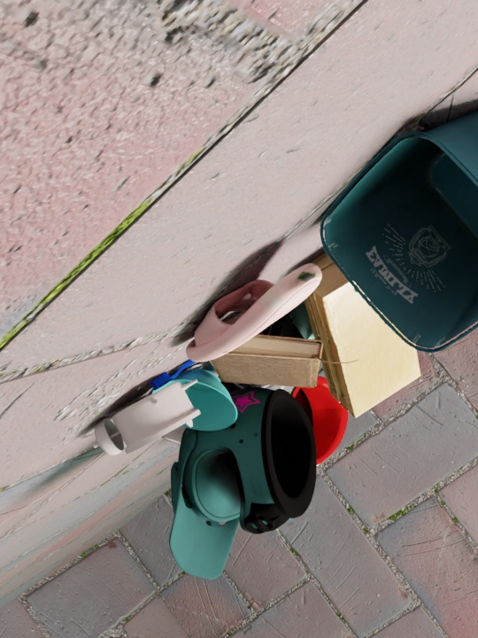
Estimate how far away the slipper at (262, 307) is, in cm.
90.6
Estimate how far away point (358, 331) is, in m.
1.09
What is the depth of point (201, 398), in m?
1.11
